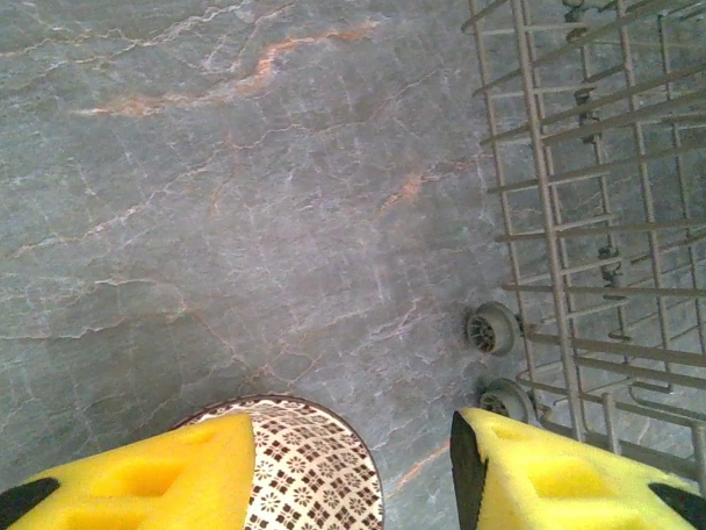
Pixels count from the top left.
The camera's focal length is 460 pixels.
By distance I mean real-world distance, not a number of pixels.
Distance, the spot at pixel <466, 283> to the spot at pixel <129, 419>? Approximately 21.6 cm
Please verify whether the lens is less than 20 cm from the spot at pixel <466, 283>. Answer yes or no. No
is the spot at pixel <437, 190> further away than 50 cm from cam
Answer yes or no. No
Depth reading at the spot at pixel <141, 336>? Approximately 21.5 cm
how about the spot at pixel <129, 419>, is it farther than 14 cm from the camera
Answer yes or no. Yes
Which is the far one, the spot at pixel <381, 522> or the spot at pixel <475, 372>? The spot at pixel <475, 372>
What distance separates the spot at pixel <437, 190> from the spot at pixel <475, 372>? Approximately 12.6 cm
